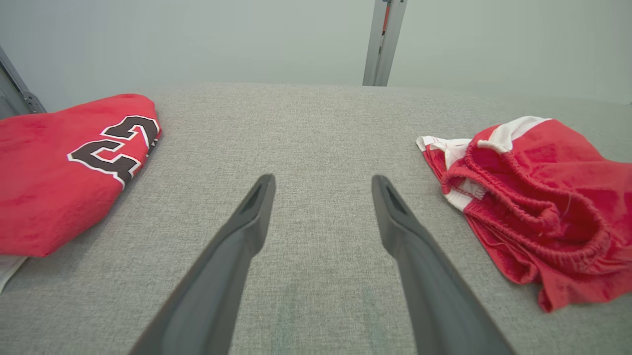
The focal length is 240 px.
The camera is separated from point (503, 138) by 8.1 inches.
Between point (91, 83) and point (215, 180), the one that lies farther from the camera is point (91, 83).
Comparing how far point (69, 179) and point (47, 218) are from the camera, the farther is point (69, 179).
Measured from the camera, point (518, 240) is 6.2 inches away.
Looking through the camera, point (131, 326) is about 5.3 inches away.
A straight line from point (215, 180) to point (69, 179) would be 4.0 inches long.
From point (503, 138) to point (131, 326) it is 11.9 inches.
